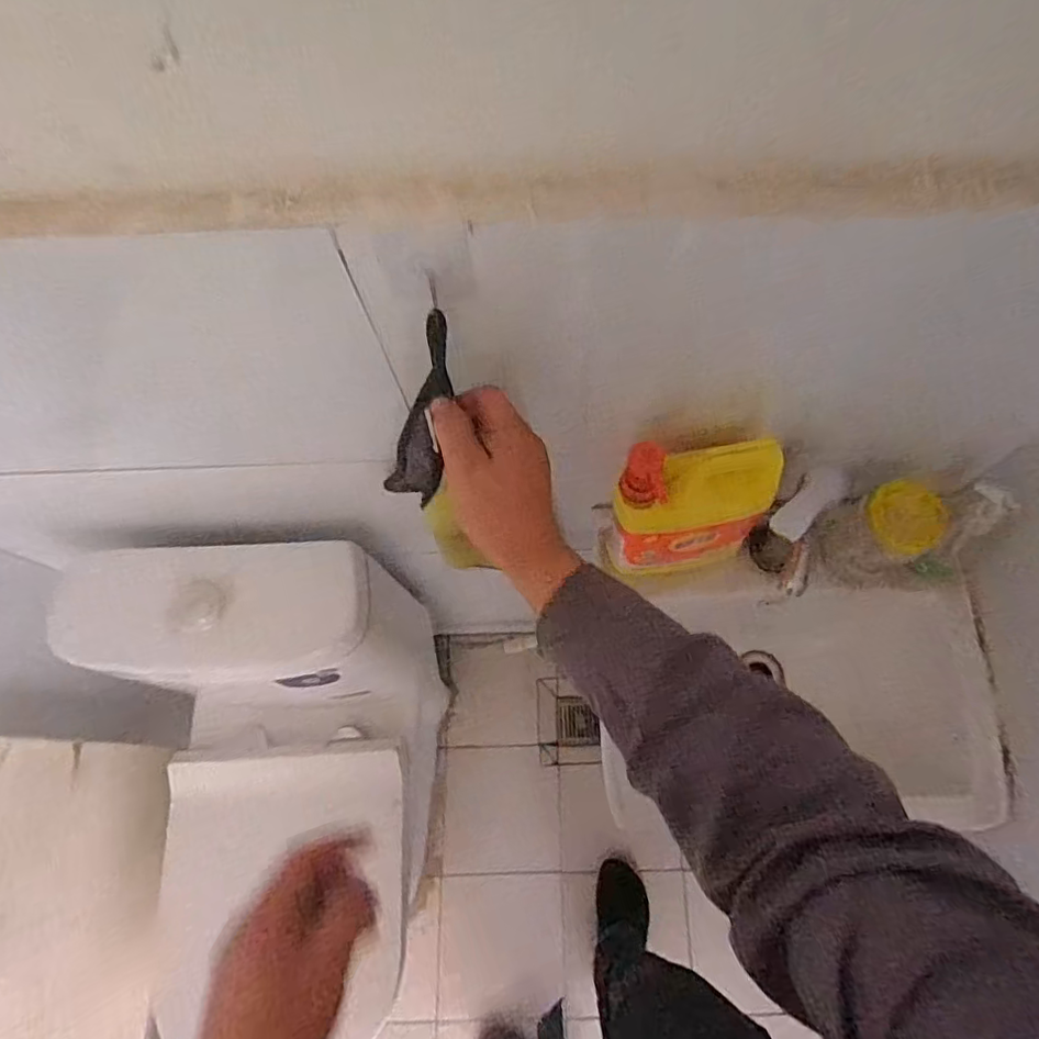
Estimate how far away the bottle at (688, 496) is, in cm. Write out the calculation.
Edges: (611, 501), (777, 501)
Physical size ≈ 15.6 cm
Size in pixels = 777 - 611 = 166 px
Focal length ≈ 640 px
Distance = focal length × physical size / size in pixels = 640 × 15.6 / 166 = 60.1 cm
